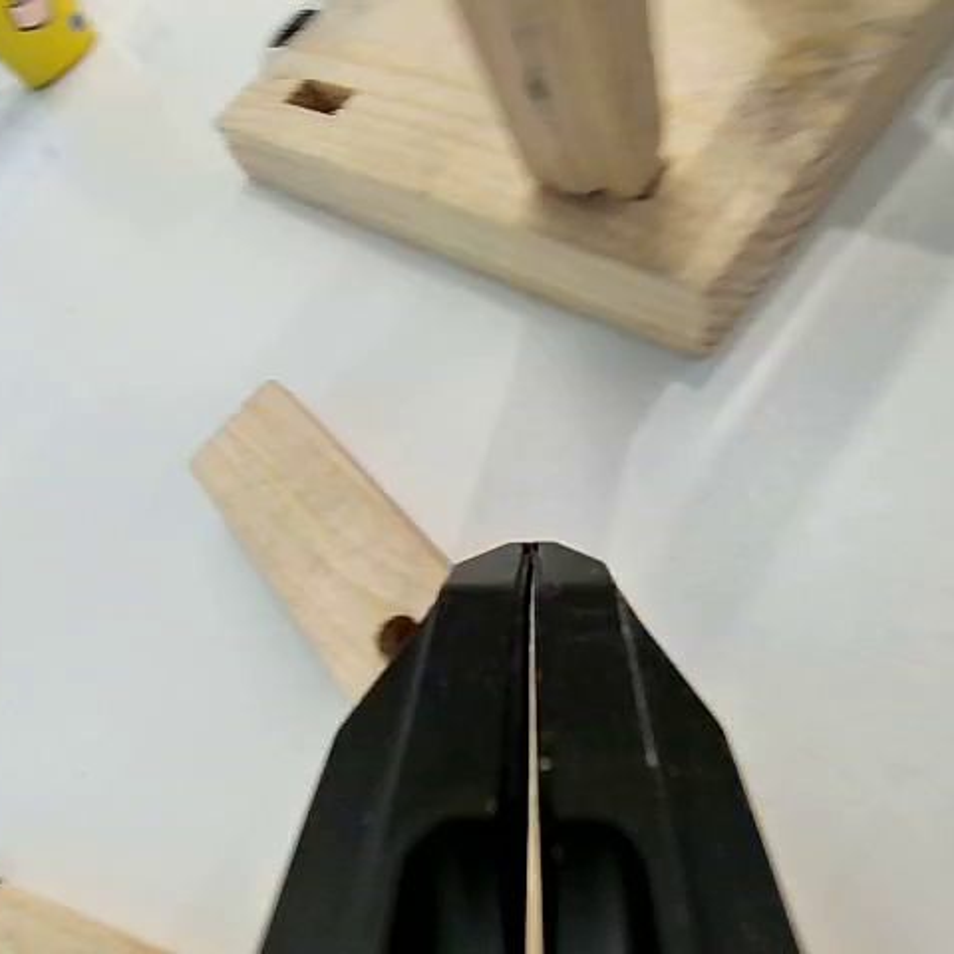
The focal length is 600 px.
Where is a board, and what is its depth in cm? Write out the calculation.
Pixel: (348, 565)
Edge pixels: (268, 581), (375, 481)
Size in the image = sqrt((375 - 268)**2 + (581 - 481)**2) = 146 px
Physical size ~ 3.7 cm
Distance = focal length * physical size / size in the image = 600 * 3.7 / 146 = 15.2 cm
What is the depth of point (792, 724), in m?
0.119
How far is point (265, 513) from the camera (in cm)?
16.4
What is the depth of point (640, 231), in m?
0.150
